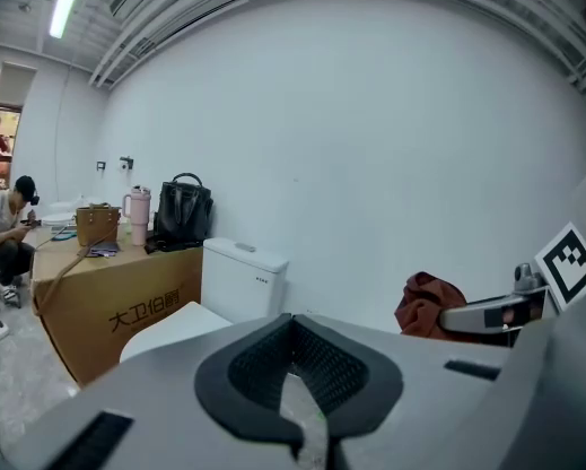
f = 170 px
Work out how far the pink tumbler @ <138, 208> is from the camera's viewpoint. In cm, please. Format: JSON
=> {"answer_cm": 58.6}
Is the separation between the black bag @ <183, 212> and the camera under 46 centimeters? Format: JSON
=> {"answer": false}
What distance is there between the pink tumbler @ <138, 208> and the plain white wall @ <384, 151>? In cm, please. Format: JSON
=> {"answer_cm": 108.5}
